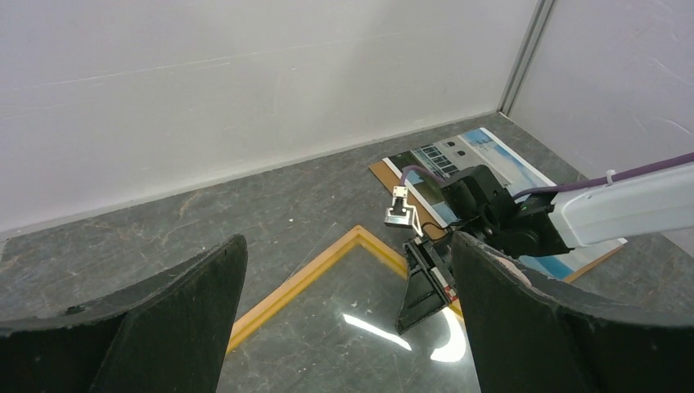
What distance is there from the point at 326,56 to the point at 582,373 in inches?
26.84

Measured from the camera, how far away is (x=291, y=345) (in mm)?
497

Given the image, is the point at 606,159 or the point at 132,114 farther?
the point at 606,159

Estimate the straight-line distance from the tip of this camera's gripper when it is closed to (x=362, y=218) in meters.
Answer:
0.518

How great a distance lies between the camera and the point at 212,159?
0.706 meters

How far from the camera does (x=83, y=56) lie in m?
0.510

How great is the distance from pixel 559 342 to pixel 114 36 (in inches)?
25.33

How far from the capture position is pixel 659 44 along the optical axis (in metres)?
0.629

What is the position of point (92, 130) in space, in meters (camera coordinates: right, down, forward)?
(-0.429, -0.111, 0.579)

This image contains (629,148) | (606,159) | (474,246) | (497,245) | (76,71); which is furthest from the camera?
(606,159)

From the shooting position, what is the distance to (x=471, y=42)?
0.791 meters

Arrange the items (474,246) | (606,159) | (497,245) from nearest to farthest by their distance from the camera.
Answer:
(474,246), (497,245), (606,159)

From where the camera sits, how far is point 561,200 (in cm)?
38.6

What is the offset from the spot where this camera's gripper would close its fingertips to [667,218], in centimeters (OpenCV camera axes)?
(28.1, 0.0, 16.1)

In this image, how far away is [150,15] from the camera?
513 millimetres

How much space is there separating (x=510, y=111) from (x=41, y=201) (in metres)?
1.077

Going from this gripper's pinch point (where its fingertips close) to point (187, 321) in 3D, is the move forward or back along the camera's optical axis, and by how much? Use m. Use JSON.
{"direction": "back", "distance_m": 0.055}

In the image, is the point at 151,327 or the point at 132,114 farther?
the point at 132,114

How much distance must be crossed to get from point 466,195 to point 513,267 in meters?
0.369

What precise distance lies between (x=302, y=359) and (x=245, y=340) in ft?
0.288

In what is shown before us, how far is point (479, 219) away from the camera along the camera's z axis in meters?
0.459

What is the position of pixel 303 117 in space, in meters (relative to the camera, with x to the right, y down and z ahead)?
(-0.103, -0.167, 0.735)

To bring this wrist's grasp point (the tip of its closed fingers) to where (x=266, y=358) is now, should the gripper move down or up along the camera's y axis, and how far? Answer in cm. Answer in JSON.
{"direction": "down", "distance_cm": 20.2}

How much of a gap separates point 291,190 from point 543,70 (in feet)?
2.190

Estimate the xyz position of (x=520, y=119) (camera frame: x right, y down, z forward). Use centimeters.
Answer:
(45.3, -21.2, 94.8)

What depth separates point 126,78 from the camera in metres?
0.550

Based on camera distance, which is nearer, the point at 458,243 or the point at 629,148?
the point at 458,243
